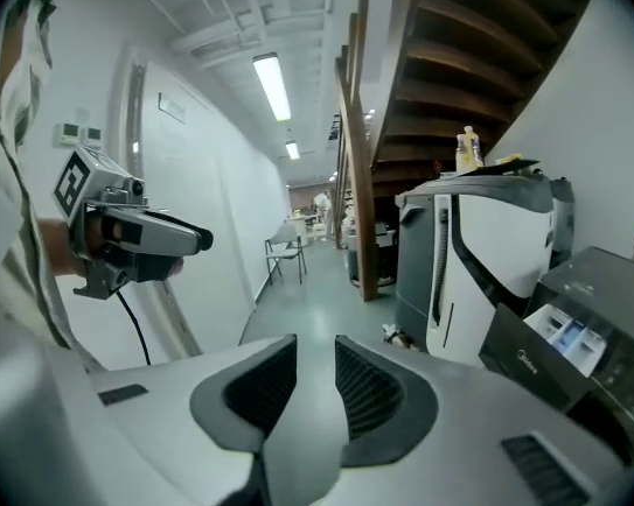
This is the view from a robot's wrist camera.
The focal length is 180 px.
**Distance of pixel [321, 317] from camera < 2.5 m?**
Yes.

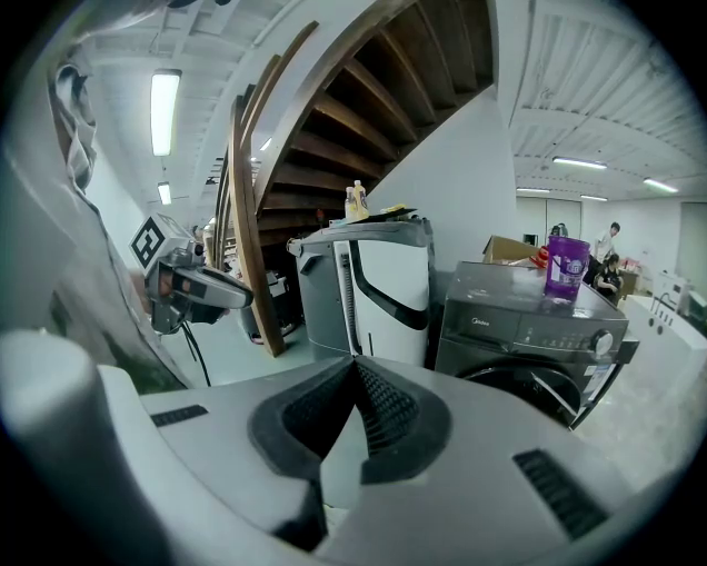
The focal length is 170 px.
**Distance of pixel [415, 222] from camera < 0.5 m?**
No.

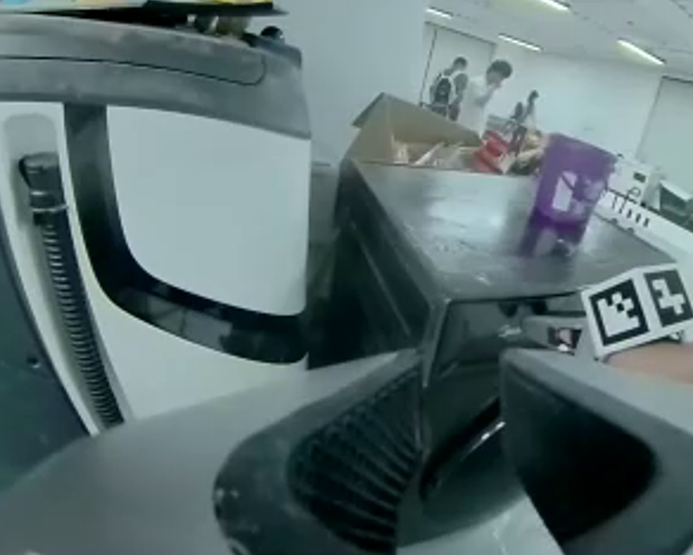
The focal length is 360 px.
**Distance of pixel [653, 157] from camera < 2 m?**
No.

